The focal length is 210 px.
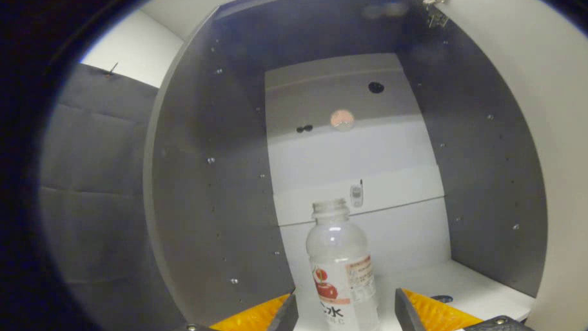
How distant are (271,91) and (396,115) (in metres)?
0.311

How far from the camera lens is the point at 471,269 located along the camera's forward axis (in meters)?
0.219

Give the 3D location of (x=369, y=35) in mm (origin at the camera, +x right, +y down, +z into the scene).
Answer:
(149, -359, 373)

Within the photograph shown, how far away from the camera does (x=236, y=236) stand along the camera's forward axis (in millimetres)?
250

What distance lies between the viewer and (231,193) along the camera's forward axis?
0.272m

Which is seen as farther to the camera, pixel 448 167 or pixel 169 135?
pixel 448 167

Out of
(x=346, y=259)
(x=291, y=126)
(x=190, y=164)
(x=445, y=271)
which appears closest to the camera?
(x=346, y=259)

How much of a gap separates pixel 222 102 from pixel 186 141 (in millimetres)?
119

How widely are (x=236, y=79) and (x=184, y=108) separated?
17.7 cm

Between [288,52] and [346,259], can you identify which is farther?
[288,52]

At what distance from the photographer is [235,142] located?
1.036ft

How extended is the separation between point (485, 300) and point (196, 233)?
371 mm

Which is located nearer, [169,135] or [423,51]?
[169,135]

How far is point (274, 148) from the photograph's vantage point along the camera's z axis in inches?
17.87

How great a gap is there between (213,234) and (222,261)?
3.6cm

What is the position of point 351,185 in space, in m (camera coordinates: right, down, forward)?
(0.111, 0.044, 0.389)

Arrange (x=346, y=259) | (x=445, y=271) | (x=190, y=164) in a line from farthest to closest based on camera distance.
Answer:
(x=445, y=271) → (x=190, y=164) → (x=346, y=259)

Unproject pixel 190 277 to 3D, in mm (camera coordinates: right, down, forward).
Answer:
(-103, 109, 146)

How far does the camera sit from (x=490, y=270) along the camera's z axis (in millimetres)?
161

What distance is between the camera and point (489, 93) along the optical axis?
0.150 meters

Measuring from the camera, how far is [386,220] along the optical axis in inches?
13.98

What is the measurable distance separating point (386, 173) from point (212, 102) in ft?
1.119

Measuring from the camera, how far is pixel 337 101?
0.449 m
